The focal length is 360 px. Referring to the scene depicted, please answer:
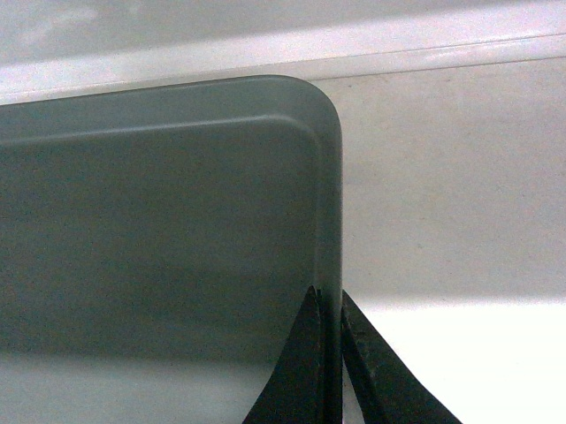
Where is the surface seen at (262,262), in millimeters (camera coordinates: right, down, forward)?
(-9, 14, 117)

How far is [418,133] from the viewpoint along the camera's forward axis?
10.47 inches

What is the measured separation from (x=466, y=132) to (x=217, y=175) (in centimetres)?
20.5

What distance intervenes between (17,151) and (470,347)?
9.60 inches

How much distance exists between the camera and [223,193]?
0.132m

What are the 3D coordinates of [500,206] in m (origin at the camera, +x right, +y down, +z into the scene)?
(0.132, -0.008, 0.221)

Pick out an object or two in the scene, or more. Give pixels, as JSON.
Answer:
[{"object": "ledge", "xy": [398, 45]}]

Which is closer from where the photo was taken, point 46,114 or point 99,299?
point 99,299

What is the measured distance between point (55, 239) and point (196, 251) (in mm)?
60

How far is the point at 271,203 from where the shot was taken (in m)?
0.127

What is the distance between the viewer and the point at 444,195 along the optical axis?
0.230 m

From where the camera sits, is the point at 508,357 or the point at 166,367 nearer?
the point at 166,367

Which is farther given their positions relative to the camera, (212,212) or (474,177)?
(474,177)

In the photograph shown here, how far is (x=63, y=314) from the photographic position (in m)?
0.119

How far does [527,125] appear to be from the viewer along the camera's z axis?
254 mm

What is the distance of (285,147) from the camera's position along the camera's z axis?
13.7cm

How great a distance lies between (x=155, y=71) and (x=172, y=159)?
20.8 cm

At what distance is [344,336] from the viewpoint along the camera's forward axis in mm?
81
